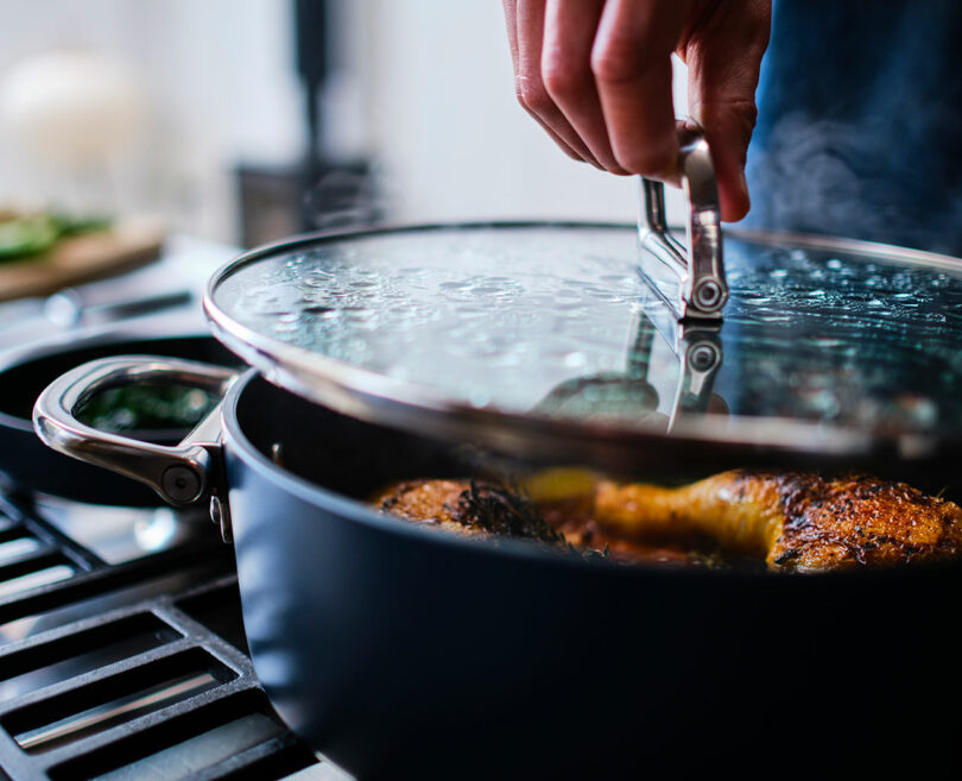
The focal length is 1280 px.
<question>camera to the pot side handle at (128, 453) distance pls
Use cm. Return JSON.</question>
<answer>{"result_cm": 35.8}</answer>
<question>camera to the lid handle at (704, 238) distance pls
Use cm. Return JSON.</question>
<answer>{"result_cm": 35.1}</answer>
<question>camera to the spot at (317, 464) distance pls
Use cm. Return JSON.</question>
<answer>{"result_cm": 44.3}</answer>
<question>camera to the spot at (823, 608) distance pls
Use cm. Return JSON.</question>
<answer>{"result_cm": 28.5}</answer>
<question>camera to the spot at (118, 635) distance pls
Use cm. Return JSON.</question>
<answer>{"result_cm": 41.3}</answer>
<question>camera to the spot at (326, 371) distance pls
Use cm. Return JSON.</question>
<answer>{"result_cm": 30.7}</answer>
